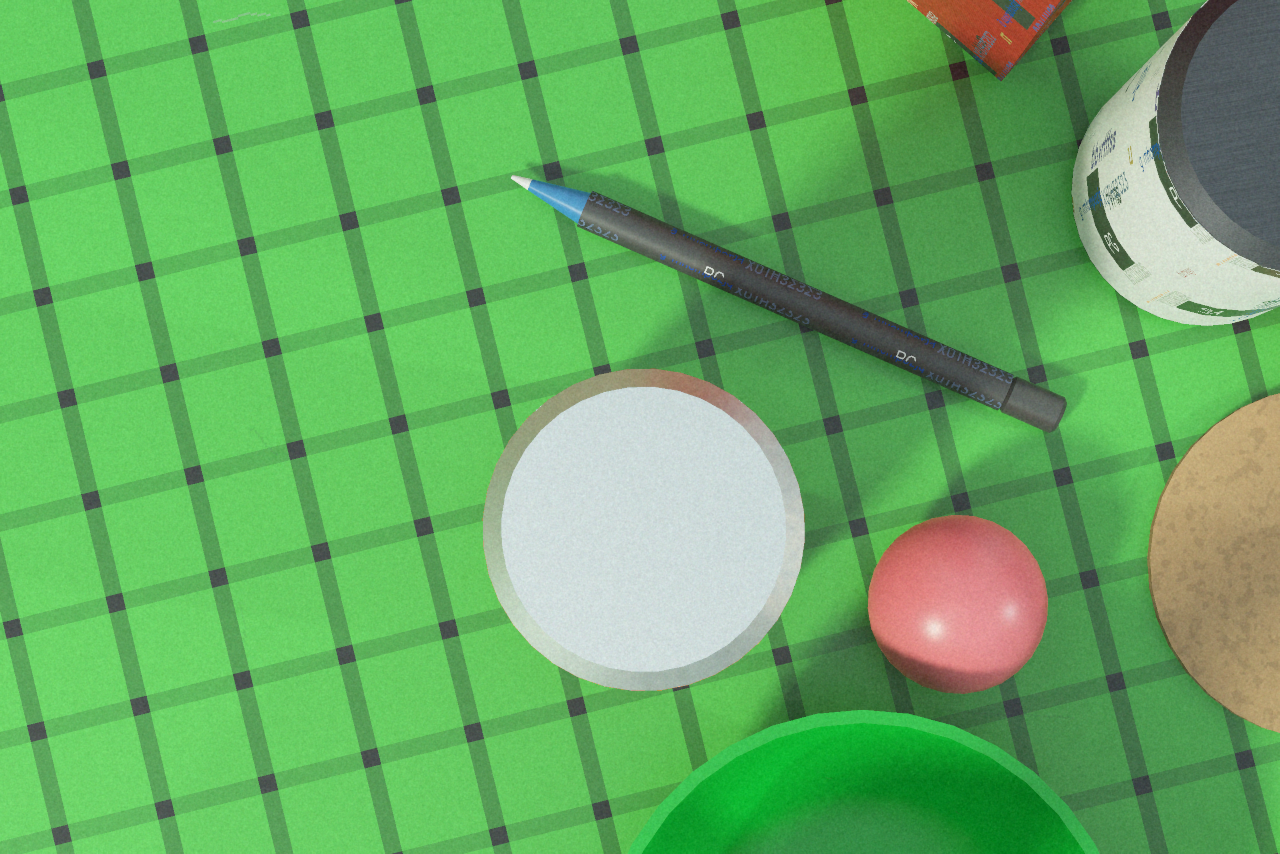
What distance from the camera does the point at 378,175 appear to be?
26.90 inches

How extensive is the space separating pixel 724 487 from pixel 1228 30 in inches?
5.50

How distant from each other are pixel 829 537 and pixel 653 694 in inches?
2.30

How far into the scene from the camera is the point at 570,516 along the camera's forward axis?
0.557m

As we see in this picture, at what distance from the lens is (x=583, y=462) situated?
1.829ft

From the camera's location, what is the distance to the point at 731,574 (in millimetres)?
556

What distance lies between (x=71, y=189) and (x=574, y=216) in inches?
4.97

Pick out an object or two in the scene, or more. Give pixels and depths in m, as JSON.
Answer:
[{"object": "pen", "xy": [804, 304], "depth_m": 0.672}, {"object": "ball", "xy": [958, 604], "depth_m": 0.635}]

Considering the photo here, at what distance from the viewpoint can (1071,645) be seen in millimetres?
677

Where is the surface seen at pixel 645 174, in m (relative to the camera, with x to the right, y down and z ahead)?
(0.001, -0.063, 0.683)

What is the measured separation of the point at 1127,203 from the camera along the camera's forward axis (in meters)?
0.612

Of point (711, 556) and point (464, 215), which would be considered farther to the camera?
point (464, 215)

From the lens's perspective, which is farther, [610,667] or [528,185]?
[528,185]

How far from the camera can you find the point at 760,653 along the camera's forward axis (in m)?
0.677

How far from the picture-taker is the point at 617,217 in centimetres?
67.3

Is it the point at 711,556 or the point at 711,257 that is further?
the point at 711,257

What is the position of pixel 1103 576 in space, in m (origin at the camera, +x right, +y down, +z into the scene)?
(0.115, 0.037, 0.678)

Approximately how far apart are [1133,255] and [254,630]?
0.232m
